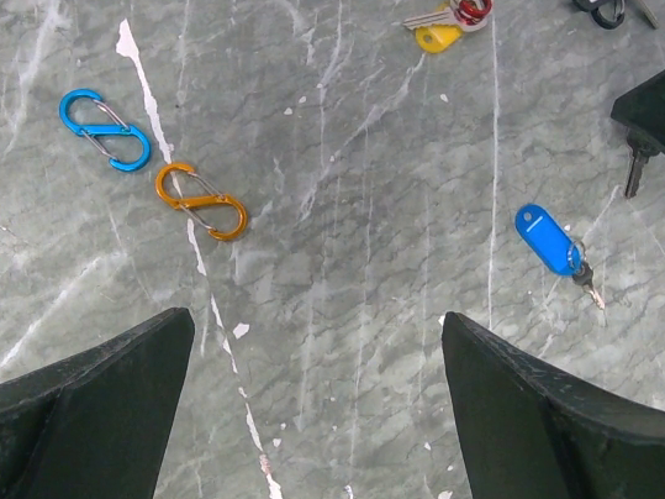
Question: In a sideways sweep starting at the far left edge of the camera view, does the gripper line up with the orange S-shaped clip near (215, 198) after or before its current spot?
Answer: Before

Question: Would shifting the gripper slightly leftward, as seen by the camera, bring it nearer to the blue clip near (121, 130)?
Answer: Yes

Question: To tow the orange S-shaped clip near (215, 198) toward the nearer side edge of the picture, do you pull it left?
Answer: Yes

